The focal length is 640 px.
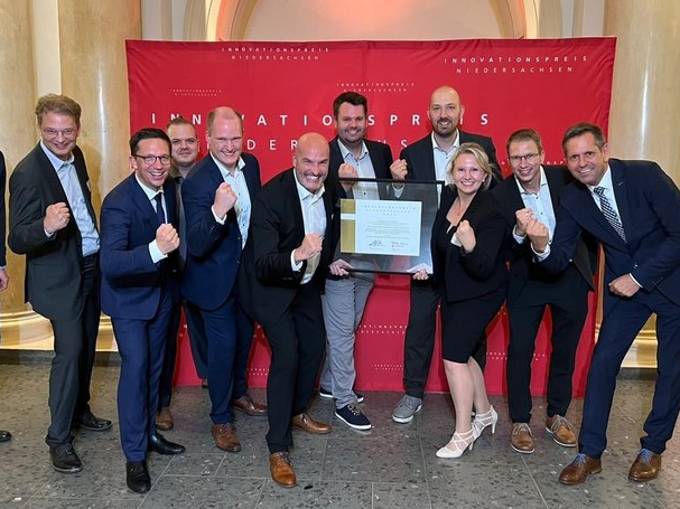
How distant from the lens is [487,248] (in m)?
3.38

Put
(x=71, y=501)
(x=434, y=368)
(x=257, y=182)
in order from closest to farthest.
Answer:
(x=71, y=501) < (x=257, y=182) < (x=434, y=368)

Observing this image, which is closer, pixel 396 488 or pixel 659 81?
pixel 396 488

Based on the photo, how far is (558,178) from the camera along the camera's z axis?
3789 mm

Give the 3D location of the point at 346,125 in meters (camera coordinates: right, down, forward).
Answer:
(0.04, -0.81, 4.04)

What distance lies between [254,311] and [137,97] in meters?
2.19

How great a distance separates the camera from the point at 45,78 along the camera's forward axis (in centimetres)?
608

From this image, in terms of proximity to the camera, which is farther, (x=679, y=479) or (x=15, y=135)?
(x=15, y=135)

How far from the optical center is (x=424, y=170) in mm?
4149

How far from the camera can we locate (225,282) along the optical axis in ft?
11.7

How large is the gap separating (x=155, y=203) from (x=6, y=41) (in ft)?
11.0

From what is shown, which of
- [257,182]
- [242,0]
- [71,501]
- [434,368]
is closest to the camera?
[71,501]

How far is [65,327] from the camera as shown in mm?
3385

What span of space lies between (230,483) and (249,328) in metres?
1.00

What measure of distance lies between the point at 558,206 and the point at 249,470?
2.30 m

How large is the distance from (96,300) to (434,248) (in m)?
2.04

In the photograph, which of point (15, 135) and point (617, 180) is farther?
point (15, 135)

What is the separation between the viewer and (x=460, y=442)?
3.72m

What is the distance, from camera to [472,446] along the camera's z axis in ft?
12.6

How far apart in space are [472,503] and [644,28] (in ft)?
13.3

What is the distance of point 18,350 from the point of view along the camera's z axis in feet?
17.8

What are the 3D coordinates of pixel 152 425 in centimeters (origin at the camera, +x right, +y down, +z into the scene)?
(-107, 98, 363)

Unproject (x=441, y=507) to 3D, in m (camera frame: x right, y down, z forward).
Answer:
(0.50, 1.25, 3.16)
